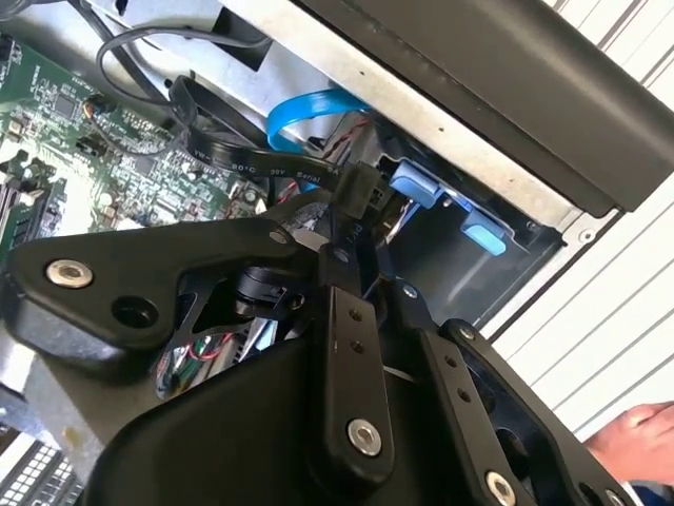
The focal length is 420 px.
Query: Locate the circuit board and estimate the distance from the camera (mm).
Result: x=74, y=127, 277 mm
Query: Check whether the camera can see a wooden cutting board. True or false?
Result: False
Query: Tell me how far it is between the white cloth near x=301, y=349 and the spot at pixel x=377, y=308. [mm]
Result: Not in the image
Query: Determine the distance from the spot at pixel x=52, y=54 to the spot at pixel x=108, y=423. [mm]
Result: 297
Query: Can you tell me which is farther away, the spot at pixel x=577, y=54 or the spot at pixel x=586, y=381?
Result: spot at pixel x=586, y=381
